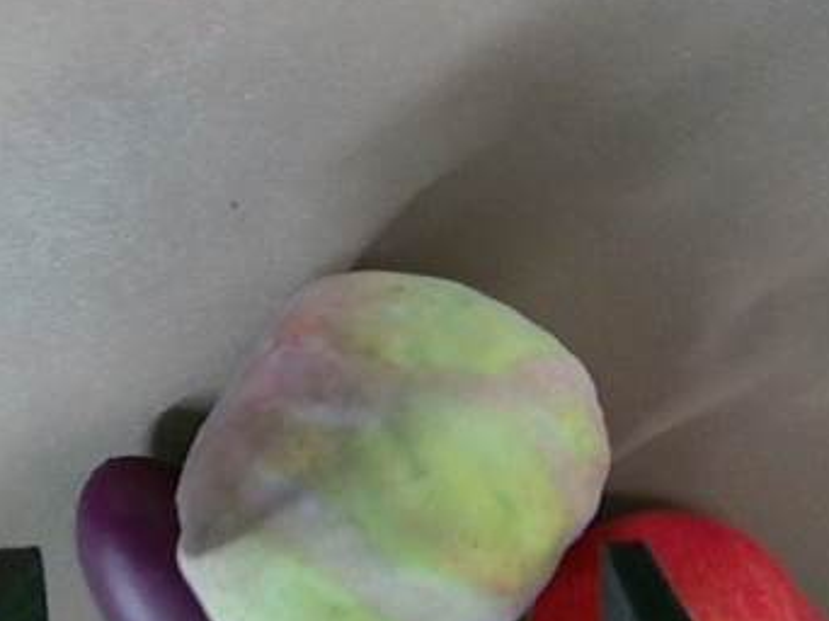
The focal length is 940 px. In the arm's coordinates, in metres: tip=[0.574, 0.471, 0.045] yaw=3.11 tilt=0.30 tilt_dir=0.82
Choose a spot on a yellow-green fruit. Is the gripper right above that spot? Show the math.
Yellow-green fruit: at (393, 474)
Going straight down, the gripper lands at: (324, 563)
Gap right in the image ≈ 0.013 m
Gap up in the image ≈ 0.024 m
Image right, in the arm's axes = (cos(yaw), sin(yaw)) = (cos(3.11), sin(3.11)) = (-1.000, 0.032)
Image up, in the arm's axes = (-sin(yaw), cos(yaw)) = (-0.032, -1.000)
Move = gap right × image right + gap up × image up = 0.013 × (-1.000, 0.032) + 0.024 × (-0.032, -1.000) = (-0.014, -0.024) m
Target = tip + move = (0.574, 0.471) + (-0.014, -0.024) = (0.560, 0.447) m
Distance to move = √((-0.014)² + (-0.024)²) = 0.028 m
Lined up (within 0.02 m)? 0.028 ≥ 0.02, so no
